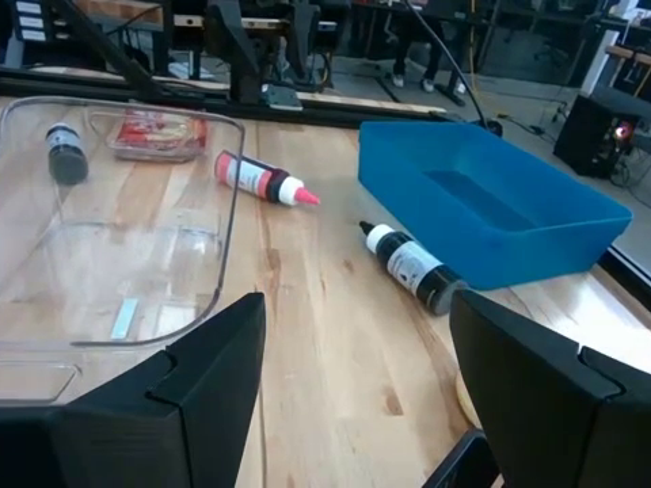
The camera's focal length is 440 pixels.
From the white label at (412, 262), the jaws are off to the left as seen in the photo.
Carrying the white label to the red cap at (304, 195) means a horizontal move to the left in the frame.
